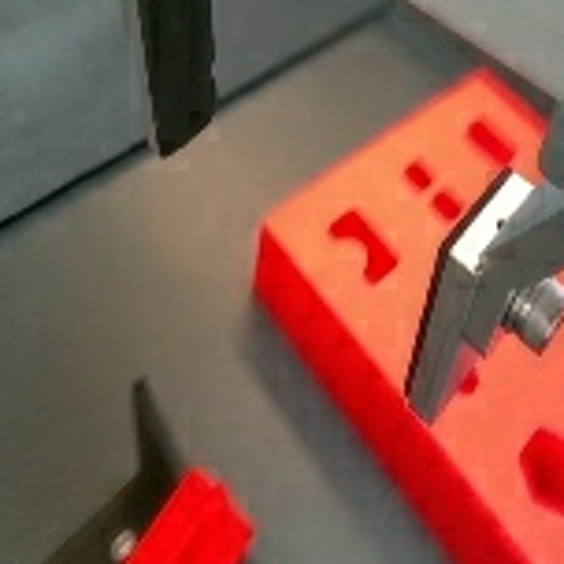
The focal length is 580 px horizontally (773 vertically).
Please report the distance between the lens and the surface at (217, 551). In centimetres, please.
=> 22.2
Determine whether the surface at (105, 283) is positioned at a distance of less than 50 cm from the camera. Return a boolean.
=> true
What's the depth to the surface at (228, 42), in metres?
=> 0.479
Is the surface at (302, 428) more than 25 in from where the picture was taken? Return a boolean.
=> false
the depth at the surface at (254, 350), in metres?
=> 0.368
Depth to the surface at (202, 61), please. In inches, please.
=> 6.3
